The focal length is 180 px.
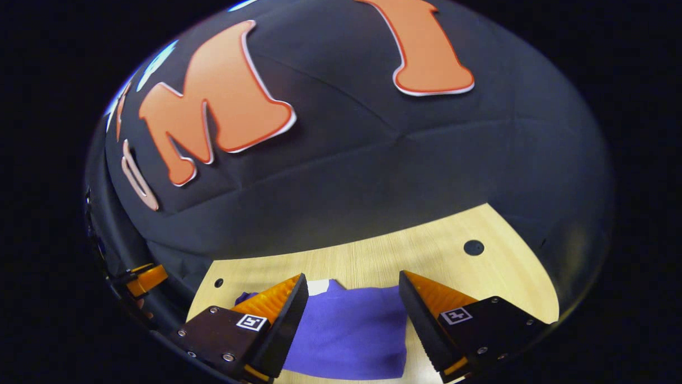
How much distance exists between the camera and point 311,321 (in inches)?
11.55

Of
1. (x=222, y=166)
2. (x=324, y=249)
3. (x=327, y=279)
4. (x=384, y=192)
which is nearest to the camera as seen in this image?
(x=222, y=166)

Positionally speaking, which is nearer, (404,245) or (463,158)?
(463,158)

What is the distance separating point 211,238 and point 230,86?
0.517 m

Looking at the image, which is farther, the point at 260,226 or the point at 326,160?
the point at 260,226

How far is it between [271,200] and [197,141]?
21.6 centimetres

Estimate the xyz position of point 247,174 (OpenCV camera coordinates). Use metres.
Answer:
(-0.181, -0.041, 0.315)

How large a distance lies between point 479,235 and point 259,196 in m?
0.557

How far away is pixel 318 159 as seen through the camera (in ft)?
1.002

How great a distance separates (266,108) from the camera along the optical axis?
0.755 feet

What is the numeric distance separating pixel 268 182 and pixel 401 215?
32.3 centimetres

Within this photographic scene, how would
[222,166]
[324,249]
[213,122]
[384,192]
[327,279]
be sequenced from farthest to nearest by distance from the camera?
[324,249], [327,279], [384,192], [222,166], [213,122]

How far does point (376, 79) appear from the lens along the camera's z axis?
0.695 feet

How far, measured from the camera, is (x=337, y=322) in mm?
280

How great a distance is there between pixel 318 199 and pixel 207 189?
26.5cm

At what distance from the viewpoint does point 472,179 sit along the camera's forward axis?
354mm

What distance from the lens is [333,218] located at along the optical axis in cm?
42.2

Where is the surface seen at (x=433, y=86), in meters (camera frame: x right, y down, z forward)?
(0.144, -0.194, 0.211)

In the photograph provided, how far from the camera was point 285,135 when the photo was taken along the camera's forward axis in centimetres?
26.9

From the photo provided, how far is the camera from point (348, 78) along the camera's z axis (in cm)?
21.1

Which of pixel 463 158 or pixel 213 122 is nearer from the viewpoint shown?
pixel 213 122

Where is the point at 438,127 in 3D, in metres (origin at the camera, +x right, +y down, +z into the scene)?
(0.169, -0.131, 0.266)

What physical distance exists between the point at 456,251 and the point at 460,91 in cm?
40.3
